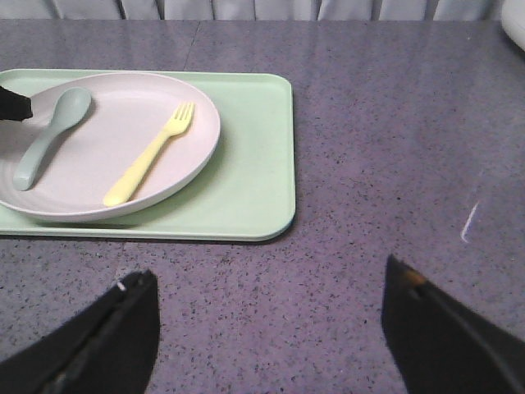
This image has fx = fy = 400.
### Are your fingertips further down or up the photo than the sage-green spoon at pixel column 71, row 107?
down

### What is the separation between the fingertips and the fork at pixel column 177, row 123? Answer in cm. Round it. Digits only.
36

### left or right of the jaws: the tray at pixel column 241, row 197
left

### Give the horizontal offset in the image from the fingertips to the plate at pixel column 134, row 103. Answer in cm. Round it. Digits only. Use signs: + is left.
16

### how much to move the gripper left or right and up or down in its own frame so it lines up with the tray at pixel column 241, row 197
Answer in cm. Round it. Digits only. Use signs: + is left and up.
(2, -7)

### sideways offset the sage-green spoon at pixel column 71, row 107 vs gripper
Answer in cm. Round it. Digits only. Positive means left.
22

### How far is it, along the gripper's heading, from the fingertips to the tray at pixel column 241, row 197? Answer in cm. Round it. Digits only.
24

